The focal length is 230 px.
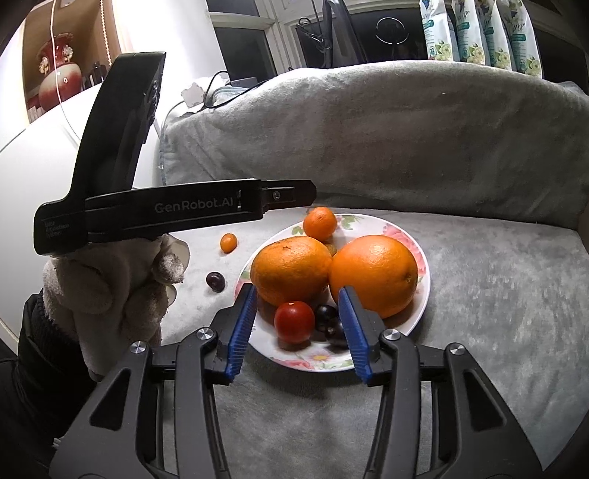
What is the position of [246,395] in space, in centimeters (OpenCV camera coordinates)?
(-3.8, 12.5, 15.0)

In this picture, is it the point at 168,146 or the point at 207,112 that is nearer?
the point at 207,112

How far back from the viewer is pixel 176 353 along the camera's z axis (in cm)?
6.7

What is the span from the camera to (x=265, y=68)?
34.18 inches

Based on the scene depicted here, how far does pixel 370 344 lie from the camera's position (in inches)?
2.83

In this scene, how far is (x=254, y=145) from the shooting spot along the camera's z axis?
0.33m

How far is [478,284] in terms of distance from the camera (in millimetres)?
165

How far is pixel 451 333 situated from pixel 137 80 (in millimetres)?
266

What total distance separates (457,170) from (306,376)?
274mm

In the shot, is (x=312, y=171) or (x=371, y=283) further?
(x=312, y=171)

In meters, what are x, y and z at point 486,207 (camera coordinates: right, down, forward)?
(0.249, -0.038, 0.218)

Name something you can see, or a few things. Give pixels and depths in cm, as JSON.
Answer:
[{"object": "cherry tomato", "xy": [294, 321], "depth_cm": 15.6}, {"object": "kumquat", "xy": [228, 243], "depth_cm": 31.5}, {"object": "floral plate", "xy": [421, 291], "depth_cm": 15.7}, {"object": "grey blanket", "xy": [481, 295], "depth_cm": 15.6}, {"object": "loose dark grape", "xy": [215, 282], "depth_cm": 25.5}, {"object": "smooth orange", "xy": [375, 274], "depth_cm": 13.8}]

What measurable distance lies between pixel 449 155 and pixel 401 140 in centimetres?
6.3

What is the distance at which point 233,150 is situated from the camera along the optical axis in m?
0.36

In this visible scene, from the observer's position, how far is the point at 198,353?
0.07 metres

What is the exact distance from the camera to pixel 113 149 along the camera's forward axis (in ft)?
0.24

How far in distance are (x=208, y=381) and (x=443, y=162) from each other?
0.973 ft
